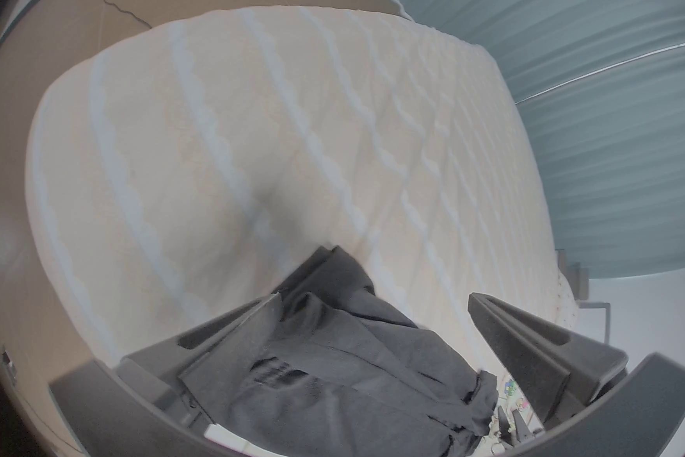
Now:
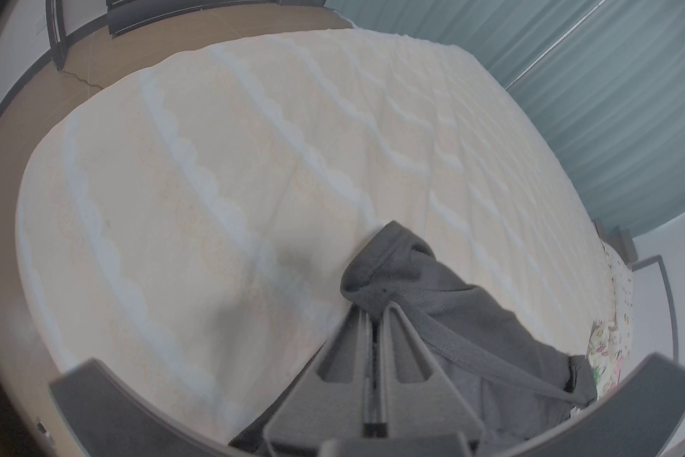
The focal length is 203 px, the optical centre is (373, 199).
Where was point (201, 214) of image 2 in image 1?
[216, 177]
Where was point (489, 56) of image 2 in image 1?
[512, 66]
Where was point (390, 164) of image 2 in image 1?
[376, 161]
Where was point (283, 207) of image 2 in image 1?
[281, 183]
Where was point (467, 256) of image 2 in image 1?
[418, 252]
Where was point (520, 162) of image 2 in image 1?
[499, 181]
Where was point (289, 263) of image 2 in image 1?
[278, 227]
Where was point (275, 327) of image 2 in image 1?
[260, 273]
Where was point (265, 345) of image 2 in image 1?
[250, 285]
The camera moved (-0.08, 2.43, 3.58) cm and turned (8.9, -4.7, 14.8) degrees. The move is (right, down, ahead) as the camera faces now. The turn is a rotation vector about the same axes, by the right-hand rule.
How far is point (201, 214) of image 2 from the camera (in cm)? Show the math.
Match in image 1: (216, 177)
Lens distortion: too large to triangulate
Estimated depth ~ 9.9 cm
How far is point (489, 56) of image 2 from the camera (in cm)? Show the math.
Match in image 1: (512, 66)
Lens distortion: too large to triangulate
Estimated depth ~ 104.8 cm
